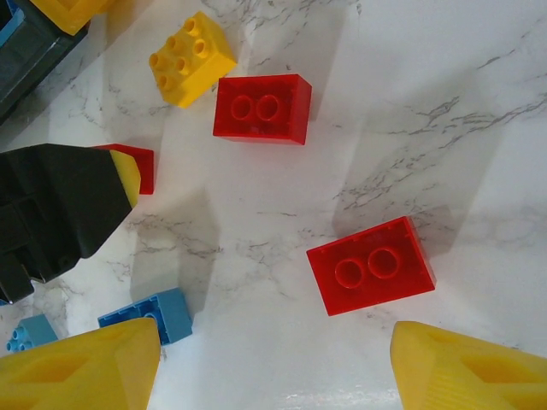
(1) ok so point <60, 353> and point <533, 86>, which one is further away from the camera in this shot
Return JSON.
Solution: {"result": "point <533, 86>"}
(2) Is the red lego at <372, 265> nearer to the point the photo was taken from than point <39, 342>? Return JSON.
Solution: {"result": true}
(3) Find the distance between point <43, 358> and the camera. (Unit: centimetres) No need to be exact. Return JSON.
Solution: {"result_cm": 7}
(4) From the camera, how far is point <290, 181>, in centimetres? No need to be exact. Return JSON.
Solution: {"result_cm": 19}
(5) What's the distance between point <43, 358> and the red lego at <372, 265>, in centimetres? No need to be exact. Return JSON.
Solution: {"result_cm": 12}
(6) Tell me the distance between point <39, 342> and point <60, 353>. (Unit: centimetres) No need to be exact. Return JSON.
Solution: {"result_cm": 27}
(7) What's the spatial distance between point <501, 287> and point <290, 181>, in centimetres? No need to be exact. Return JSON.
Solution: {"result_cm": 11}
(8) Ranking point <240, 196> and point <501, 287> by distance from the camera, which comes out farther? Return JSON.
Solution: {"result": "point <240, 196>"}
